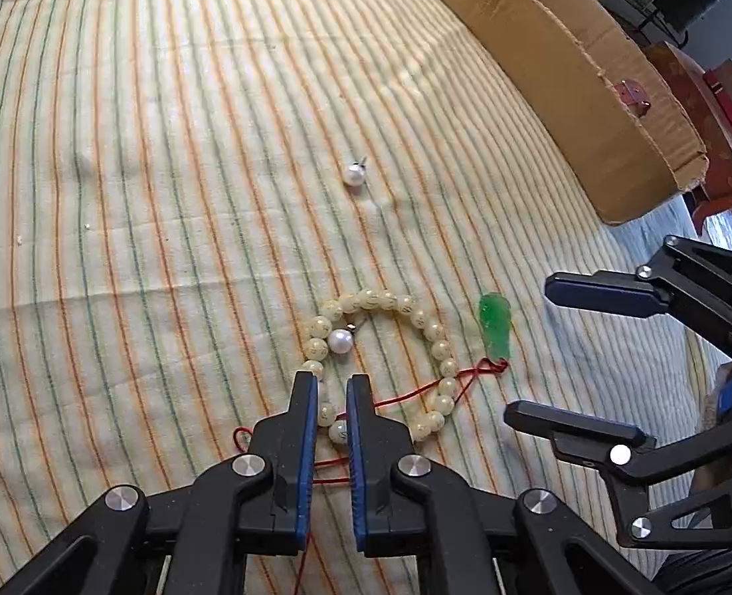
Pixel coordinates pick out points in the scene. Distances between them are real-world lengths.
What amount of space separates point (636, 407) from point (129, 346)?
259 millimetres

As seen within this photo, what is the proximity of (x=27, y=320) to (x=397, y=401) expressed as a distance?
131mm

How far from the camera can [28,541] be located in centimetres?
7.8

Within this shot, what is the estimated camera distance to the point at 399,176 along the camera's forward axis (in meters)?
0.17

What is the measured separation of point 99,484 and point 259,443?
0.198ft

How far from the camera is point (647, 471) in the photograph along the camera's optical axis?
105 mm

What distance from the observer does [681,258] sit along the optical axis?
14.9 centimetres

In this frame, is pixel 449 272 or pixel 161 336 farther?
pixel 449 272

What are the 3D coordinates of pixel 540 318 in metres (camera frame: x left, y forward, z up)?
(-0.084, 0.184, -0.011)

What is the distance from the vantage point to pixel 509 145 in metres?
0.21

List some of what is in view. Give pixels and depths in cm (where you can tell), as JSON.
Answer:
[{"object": "green pendant", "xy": [495, 323], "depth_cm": 17.1}, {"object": "pale bead bracelet", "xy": [398, 348]}, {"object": "cardboard box", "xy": [554, 82], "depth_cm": 21.3}, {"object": "pearl earring", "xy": [341, 340], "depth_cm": 13.8}]

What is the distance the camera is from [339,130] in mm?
168

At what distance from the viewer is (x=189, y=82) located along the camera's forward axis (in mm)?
147

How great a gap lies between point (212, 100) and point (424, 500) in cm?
16.2

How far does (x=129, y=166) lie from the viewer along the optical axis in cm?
12.7

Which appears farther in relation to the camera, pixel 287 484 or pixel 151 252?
pixel 151 252

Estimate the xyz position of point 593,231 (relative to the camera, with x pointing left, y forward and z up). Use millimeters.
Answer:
(-144, 228, 40)

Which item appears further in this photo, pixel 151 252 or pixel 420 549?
pixel 151 252
